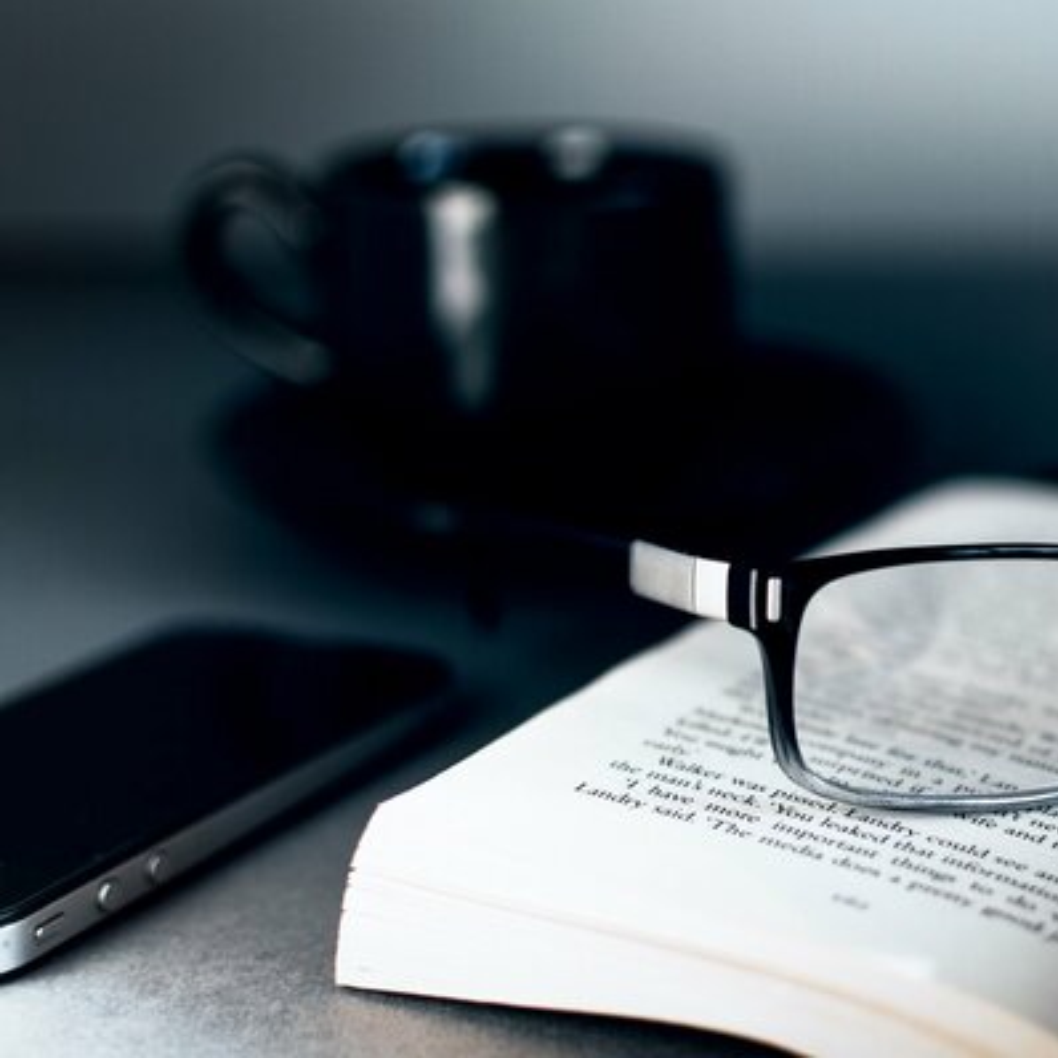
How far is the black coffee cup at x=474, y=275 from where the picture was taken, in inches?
20.1 inches
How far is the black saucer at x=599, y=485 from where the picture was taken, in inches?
19.9 inches
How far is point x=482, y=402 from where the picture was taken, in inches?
20.3 inches
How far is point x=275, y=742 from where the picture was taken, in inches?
16.9 inches
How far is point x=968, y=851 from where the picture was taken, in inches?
15.0 inches
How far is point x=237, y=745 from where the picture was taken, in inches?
16.8 inches
